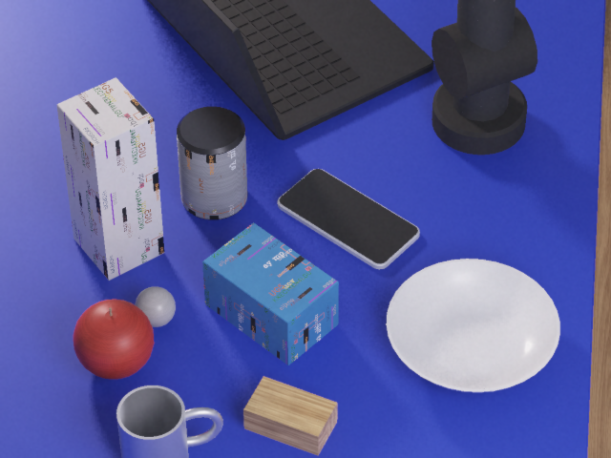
Relative to the camera, the box at (112, 177) sits at a depth of 2.11 m.
The phone at (348, 218) has a depth from the camera of 2.26 m.
The Euclidean distance from the block at (290, 415) to point (194, 59) measures 0.57 m.
Looking through the camera, the block at (290, 415) is about 2.05 m away.
Relative to the camera, the mug at (159, 424) sits at a depth of 2.06 m.
The box at (112, 177) and the mug at (159, 424) are 0.26 m apart.
A straight line from point (489, 377) to point (551, 229) would be 0.23 m long.
From where the picture was taken, point (263, 123) is about 2.38 m away.
